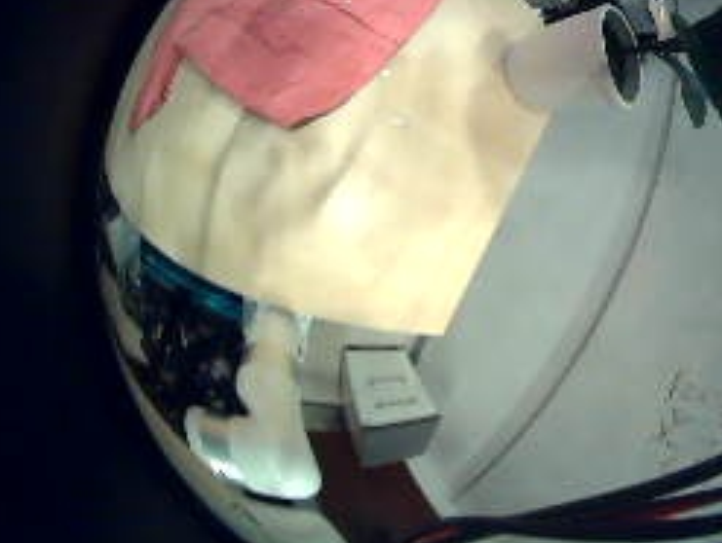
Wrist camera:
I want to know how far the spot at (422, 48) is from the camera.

It's roughly 23.7 centimeters from the lens.

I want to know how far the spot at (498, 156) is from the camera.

It's roughly 31.7 centimeters from the lens.

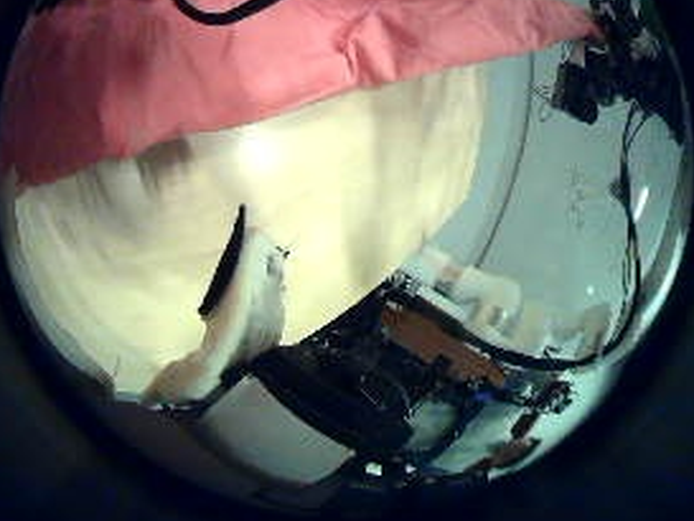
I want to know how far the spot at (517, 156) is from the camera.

It's roughly 68.5 centimeters from the lens.

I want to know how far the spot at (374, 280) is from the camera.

It's roughly 38.4 centimeters from the lens.

